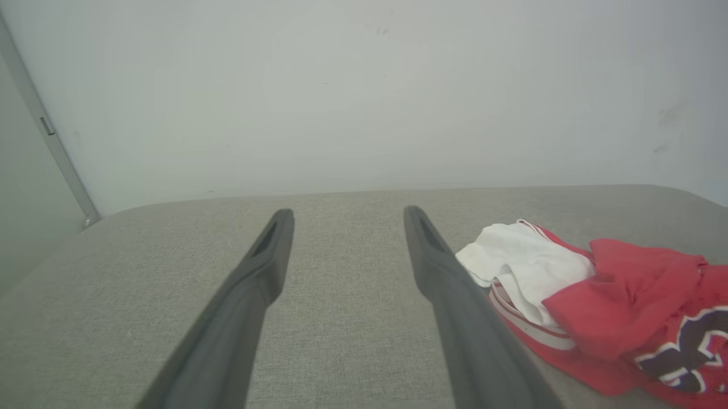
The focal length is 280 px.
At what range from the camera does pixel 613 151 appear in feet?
2.179

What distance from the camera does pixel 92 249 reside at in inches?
13.68

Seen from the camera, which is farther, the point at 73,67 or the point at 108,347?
the point at 73,67

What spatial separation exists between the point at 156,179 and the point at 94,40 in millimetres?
280

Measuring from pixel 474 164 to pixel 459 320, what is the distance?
0.638 m

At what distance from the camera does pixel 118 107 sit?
52.8 cm

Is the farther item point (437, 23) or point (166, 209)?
point (437, 23)

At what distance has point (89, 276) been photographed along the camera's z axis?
0.986 feet

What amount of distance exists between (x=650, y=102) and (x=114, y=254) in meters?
1.063

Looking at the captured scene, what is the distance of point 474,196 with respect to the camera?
1.501 feet

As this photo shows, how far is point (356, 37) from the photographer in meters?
0.508

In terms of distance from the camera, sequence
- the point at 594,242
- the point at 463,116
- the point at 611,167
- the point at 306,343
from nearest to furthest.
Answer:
the point at 306,343 < the point at 594,242 < the point at 463,116 < the point at 611,167

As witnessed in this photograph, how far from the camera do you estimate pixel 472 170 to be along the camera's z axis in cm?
65.4

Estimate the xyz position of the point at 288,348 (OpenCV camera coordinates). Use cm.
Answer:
(-5.9, 12.3, 22.4)

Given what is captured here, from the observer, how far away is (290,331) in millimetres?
237

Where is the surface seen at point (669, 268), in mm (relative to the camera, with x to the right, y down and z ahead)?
(220, 51, 186)

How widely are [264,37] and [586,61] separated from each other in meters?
0.649

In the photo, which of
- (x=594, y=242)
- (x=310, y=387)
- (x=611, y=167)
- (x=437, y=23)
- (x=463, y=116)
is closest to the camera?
(x=310, y=387)

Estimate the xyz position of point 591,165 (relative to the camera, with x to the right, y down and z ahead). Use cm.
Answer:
(57.4, -7.9, 67.6)

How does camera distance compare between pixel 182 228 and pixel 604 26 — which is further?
pixel 604 26

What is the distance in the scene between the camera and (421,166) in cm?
63.7

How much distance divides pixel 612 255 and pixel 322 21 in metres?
0.531

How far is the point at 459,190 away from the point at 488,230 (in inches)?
7.31
